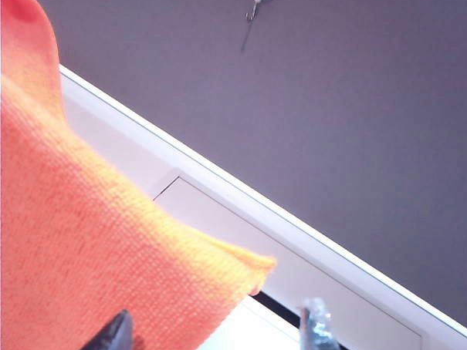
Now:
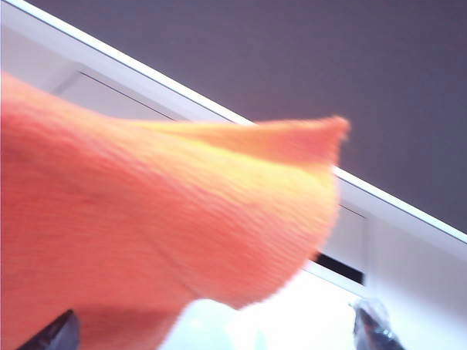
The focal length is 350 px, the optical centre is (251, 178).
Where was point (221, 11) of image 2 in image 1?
[301, 143]
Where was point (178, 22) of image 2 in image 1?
[265, 147]
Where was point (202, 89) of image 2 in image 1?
[275, 198]
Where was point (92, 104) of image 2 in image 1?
[186, 204]
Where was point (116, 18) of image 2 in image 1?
[215, 139]
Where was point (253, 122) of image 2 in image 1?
[316, 230]
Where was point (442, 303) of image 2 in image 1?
out of view
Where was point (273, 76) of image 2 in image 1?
[339, 196]
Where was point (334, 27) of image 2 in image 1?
[397, 165]
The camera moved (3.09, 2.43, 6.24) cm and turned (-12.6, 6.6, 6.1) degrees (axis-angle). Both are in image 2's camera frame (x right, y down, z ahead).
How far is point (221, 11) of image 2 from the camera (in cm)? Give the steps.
Same point in image 1: (301, 143)
Lens distortion: small
Corrected for the turn = (301, 143) rotated by (12.6, -6.6, -6.1) degrees = (253, 60)
Disparity in y = 60 - 11 = 49 px
Pixels from centre = 60 - 178 = -118 px
Depth = (focal length × move down - pixels from centre × move ahead) / disparity = (350 × 2.43 - (-118) × 6.24) / 49 = (850.5 - (-736.32)) / 49 = 1586.82 / 49 = 32.4 cm
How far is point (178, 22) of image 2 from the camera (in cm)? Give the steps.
Same point in image 1: (265, 147)
Lens distortion: small
Corrected for the turn = (265, 147) rotated by (12.6, -6.6, -6.1) degrees = (216, 67)
Disparity in y = 67 - 22 = 45 px
Pixels from centre = 67 - 178 = -111 px
Depth = (focal length × move down - pixels from centre × move ahead) / disparity = (350 × 2.43 - (-111) × 6.24) / 45 = (850.5 - (-692.64)) / 45 = 1543.14 / 45 = 34.3 cm
